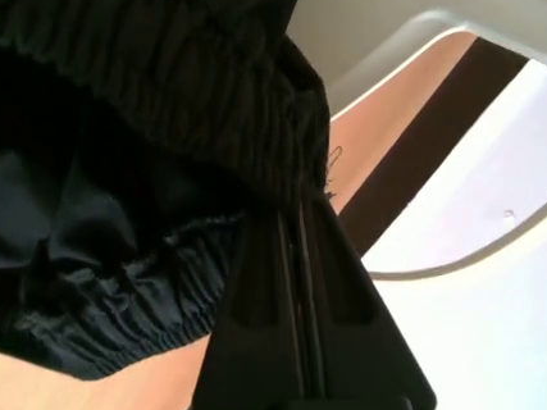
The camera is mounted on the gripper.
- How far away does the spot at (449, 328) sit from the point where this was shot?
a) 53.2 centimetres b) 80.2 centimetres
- a) 53.2 centimetres
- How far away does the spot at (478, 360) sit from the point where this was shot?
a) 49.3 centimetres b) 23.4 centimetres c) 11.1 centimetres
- a) 49.3 centimetres
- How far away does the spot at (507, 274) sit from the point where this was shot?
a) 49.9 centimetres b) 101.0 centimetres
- a) 49.9 centimetres
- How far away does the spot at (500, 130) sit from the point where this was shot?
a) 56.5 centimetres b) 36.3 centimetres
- a) 56.5 centimetres
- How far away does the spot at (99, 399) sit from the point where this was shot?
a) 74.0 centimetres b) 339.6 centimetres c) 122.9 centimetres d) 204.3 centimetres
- a) 74.0 centimetres
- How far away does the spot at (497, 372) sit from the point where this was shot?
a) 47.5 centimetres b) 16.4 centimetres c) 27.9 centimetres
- a) 47.5 centimetres
